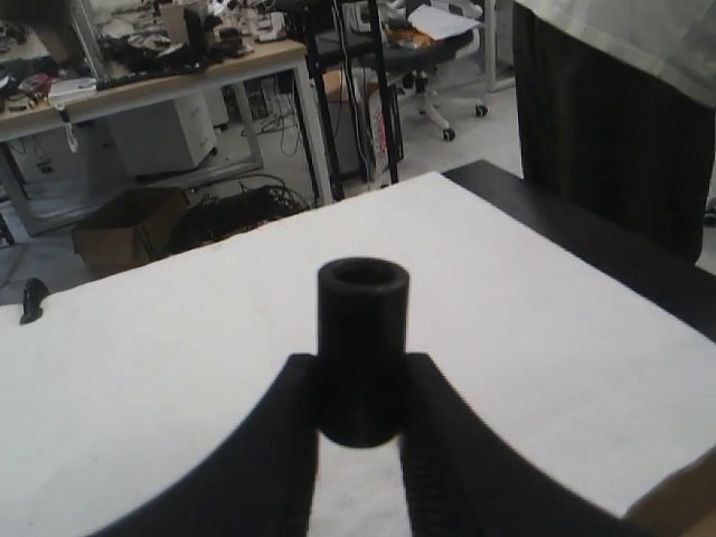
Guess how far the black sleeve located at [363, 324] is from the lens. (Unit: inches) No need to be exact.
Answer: About 4 in
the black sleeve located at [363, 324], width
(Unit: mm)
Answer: About 17 mm
